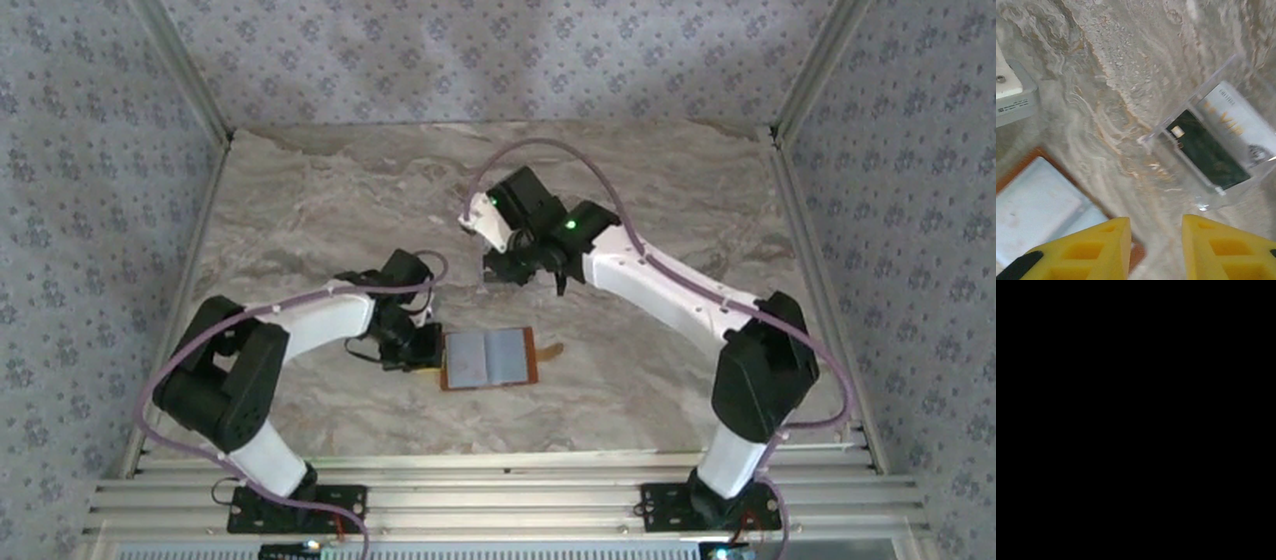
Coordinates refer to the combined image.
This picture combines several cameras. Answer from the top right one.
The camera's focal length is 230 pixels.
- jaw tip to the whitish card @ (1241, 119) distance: 15.2 centimeters.
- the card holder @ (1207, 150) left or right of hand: Right.
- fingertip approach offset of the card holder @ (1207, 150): 12.6 centimeters.
